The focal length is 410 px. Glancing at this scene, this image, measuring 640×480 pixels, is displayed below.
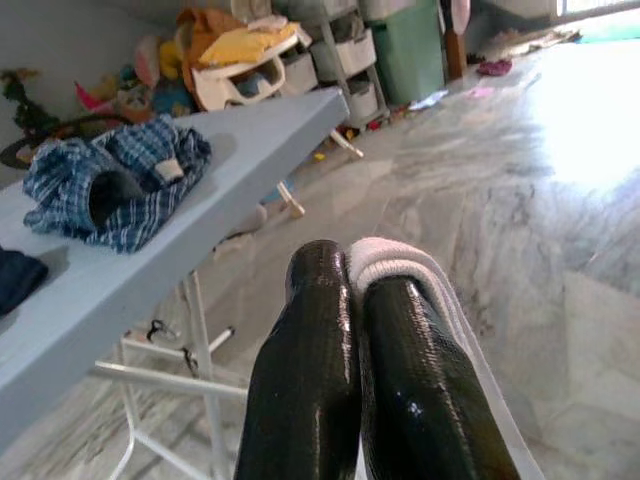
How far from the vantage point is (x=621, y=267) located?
1.074 metres

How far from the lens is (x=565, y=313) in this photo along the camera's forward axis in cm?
101.9

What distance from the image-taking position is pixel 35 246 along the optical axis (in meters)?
0.504

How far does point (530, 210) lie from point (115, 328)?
1350mm

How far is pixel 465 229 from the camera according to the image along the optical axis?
1.398 metres

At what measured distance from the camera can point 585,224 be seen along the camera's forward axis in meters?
1.236

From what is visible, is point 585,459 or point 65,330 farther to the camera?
point 585,459

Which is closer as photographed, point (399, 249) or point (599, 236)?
point (399, 249)

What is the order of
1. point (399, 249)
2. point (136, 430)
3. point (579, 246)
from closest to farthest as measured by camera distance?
point (399, 249) < point (136, 430) < point (579, 246)

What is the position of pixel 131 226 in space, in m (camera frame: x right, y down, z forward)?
(-0.197, -0.013, 0.417)

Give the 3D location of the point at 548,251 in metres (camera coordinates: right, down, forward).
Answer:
(0.673, 0.037, 1.201)

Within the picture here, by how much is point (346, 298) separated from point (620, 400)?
1.020 metres

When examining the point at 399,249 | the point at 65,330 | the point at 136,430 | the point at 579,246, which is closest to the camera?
the point at 399,249

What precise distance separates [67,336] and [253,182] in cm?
25.5

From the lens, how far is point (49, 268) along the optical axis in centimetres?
44.3

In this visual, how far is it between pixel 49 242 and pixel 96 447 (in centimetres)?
97.2

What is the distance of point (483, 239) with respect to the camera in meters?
1.330

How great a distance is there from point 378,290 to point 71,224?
0.446 meters

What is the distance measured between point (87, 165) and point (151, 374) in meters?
0.375

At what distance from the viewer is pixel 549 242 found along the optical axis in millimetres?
1229

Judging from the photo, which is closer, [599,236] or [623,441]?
[623,441]

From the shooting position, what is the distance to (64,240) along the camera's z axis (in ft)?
1.599

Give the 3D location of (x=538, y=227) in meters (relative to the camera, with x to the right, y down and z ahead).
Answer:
(0.692, -0.037, 1.293)
